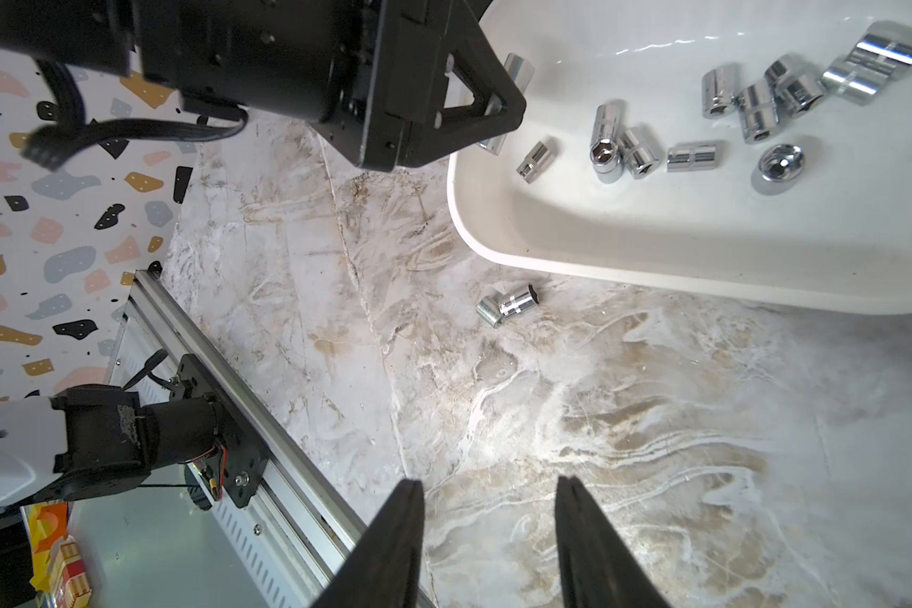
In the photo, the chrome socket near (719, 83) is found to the right of the gripper.
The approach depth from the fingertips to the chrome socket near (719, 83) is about 17.5 centimeters.
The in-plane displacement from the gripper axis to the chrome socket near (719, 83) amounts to 13.1 centimeters right and 9.7 centimeters up.
